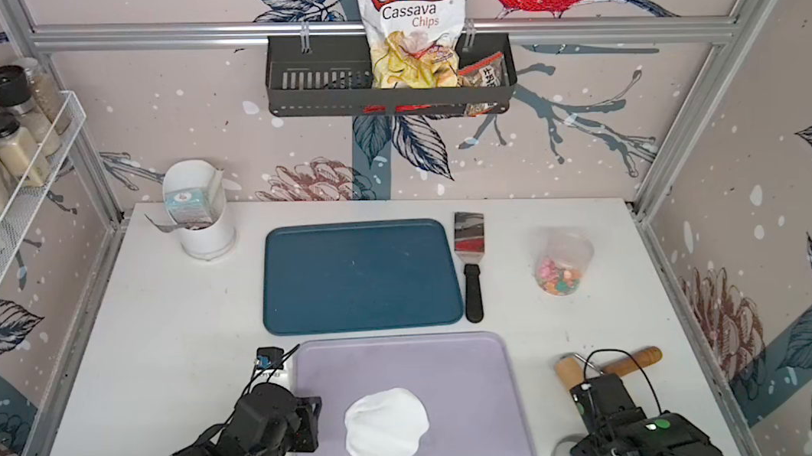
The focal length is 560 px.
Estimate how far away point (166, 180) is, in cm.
107.3
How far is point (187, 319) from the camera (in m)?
1.05
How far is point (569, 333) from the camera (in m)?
1.02
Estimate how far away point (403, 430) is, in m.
0.90
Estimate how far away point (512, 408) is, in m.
0.92
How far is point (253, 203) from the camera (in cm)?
125.8
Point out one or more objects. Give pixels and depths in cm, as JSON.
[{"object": "teal paper carton", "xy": [190, 207], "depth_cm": 106.3}, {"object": "clear cup with candies", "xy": [565, 256], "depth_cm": 103.1}, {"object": "teal plastic tray", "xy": [333, 277], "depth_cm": 110.6}, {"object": "white utensil holder cup", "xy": [215, 241], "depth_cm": 111.4}]
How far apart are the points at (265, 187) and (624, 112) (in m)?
0.76
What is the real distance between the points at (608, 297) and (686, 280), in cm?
19.6
